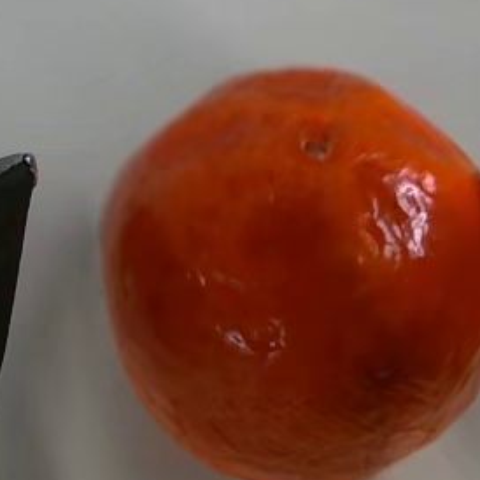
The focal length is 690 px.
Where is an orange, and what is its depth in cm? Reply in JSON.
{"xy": [310, 272], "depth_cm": 8.8}
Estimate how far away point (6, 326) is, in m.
0.088
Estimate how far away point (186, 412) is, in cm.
9.9
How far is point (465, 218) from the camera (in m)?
0.093
